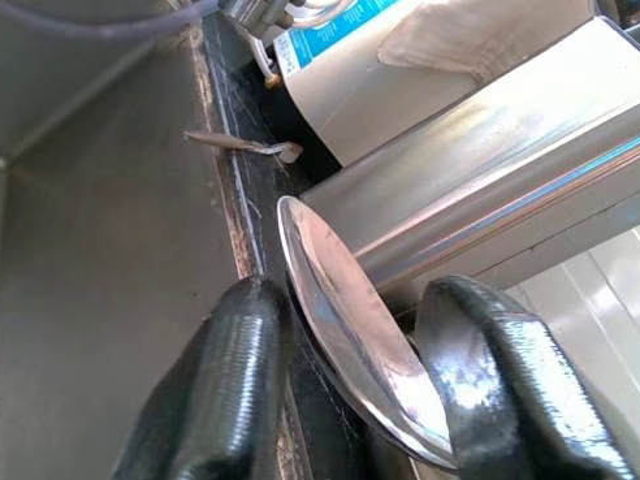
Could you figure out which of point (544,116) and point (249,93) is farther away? Point (249,93)
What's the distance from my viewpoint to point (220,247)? Approximately 28.7 cm
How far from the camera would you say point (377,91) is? Approximately 40.1 cm
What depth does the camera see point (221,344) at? Approximately 7.1 cm
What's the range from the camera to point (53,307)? Approximately 34.1 cm
